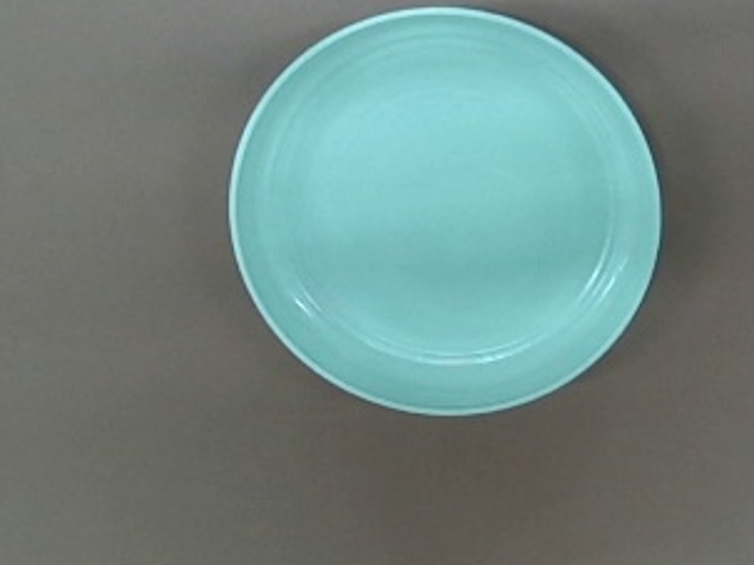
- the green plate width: 195 mm.
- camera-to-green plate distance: 460 mm.
